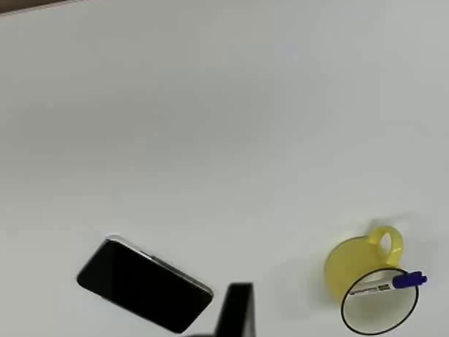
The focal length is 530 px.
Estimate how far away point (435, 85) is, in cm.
60.6
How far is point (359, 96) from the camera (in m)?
0.588
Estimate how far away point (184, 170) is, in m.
0.575
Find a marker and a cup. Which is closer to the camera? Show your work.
Marker: at (412, 279), depth ~ 60.7 cm
Cup: at (374, 314), depth ~ 67.0 cm
Compare the depths: 60.7 < 67.0
Closer to the camera: marker
